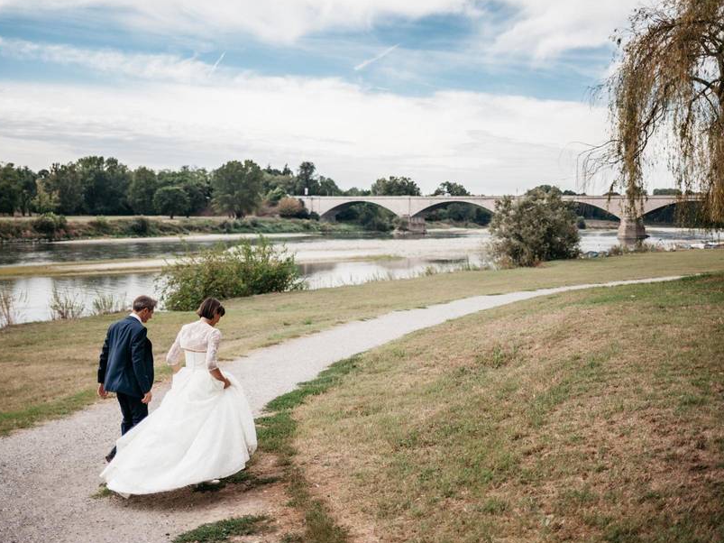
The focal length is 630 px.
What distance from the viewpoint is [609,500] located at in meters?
5.97

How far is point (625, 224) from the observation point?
7209 centimetres

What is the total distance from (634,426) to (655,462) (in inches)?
28.5

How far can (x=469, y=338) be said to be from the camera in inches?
511

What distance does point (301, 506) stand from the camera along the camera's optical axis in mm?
6696

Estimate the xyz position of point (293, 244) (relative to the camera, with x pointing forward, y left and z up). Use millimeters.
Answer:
(74013, 7977, 3103)

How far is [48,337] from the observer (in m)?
18.3

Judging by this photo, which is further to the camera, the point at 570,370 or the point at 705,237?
the point at 705,237

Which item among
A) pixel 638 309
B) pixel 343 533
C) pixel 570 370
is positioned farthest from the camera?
pixel 638 309

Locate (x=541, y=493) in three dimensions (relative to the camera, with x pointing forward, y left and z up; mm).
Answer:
(6347, -1809, -2239)

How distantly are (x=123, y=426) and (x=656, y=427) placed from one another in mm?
6213

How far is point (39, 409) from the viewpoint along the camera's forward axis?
10.7 m

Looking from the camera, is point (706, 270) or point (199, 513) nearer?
point (199, 513)

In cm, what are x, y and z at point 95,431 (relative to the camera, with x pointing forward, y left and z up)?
(955, 397, -238)

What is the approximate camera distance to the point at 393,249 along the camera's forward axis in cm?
6480

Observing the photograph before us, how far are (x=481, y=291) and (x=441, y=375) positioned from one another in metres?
15.0

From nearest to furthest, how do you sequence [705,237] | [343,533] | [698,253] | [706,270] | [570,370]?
[343,533] < [570,370] < [706,270] < [698,253] < [705,237]

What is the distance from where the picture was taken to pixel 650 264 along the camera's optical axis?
106ft

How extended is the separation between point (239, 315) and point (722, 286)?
14.4 m

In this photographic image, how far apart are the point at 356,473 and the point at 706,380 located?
4445mm

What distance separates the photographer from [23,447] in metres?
8.80

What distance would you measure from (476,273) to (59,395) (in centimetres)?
2403

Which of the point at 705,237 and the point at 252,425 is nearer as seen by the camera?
the point at 252,425
